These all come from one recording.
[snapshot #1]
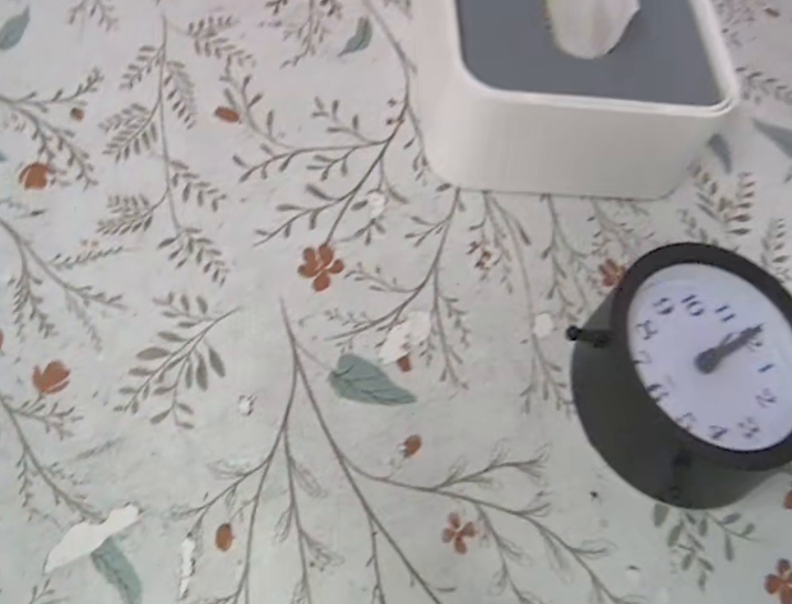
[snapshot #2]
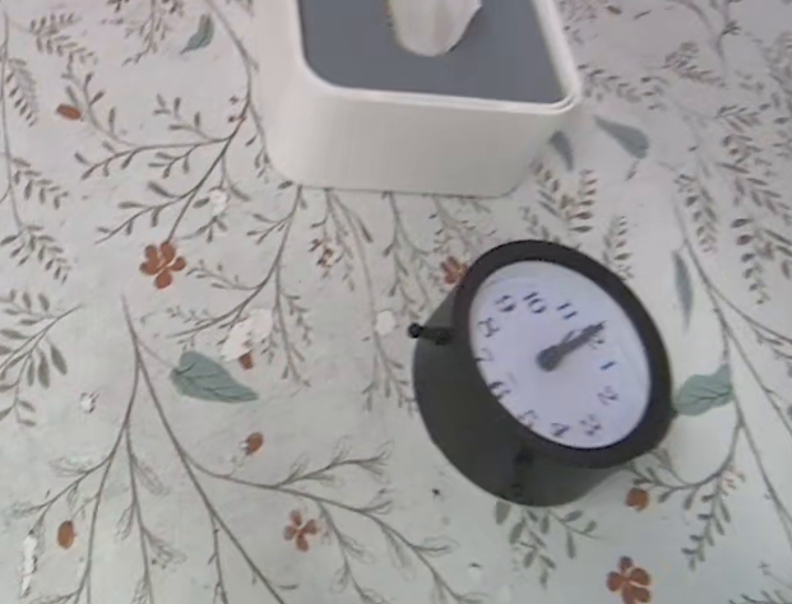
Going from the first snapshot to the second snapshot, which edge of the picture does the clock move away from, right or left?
right

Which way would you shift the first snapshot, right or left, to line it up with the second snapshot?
left

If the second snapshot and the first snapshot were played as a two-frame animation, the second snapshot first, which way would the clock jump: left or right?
right

